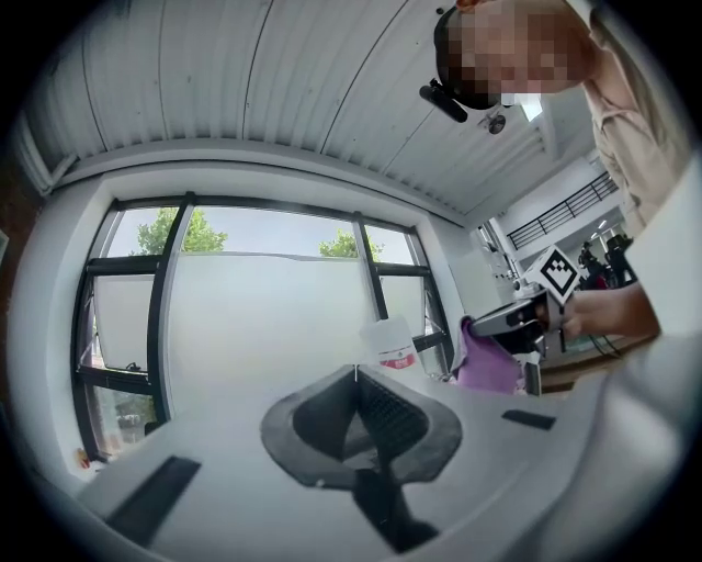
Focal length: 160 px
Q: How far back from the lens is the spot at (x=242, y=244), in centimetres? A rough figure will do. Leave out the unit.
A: 123
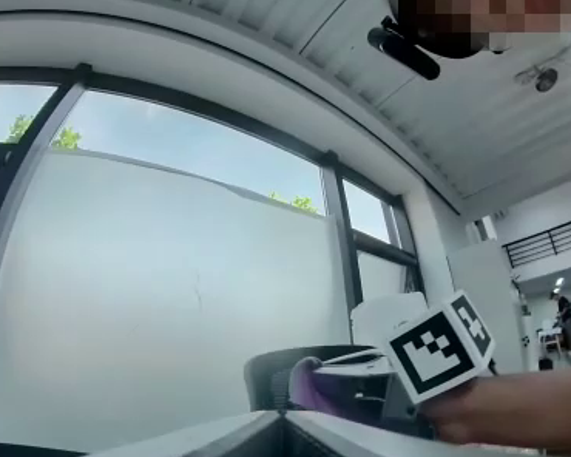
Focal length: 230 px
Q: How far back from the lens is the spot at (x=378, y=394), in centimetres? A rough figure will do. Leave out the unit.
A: 18
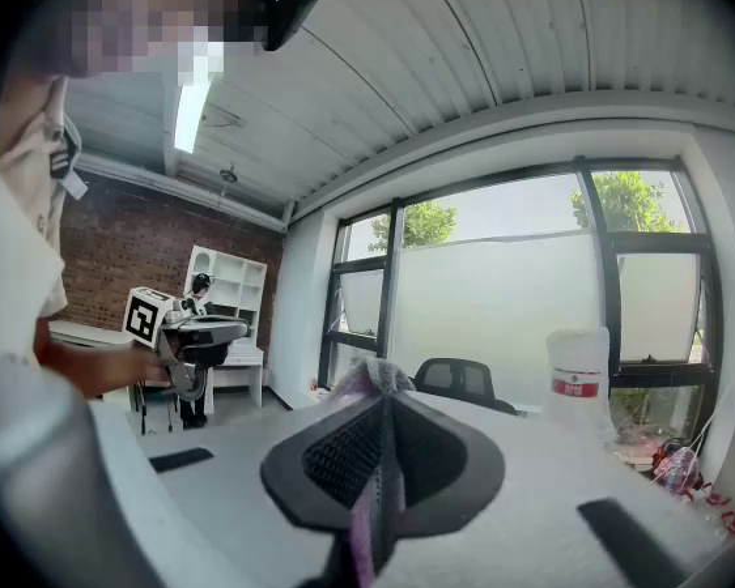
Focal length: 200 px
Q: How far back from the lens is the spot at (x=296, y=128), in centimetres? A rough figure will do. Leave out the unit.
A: 148
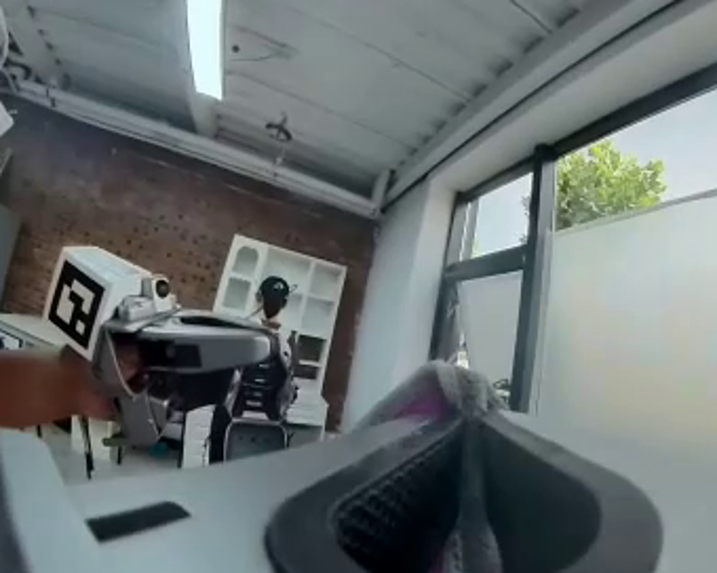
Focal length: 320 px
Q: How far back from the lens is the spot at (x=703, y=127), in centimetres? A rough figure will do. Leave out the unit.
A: 69
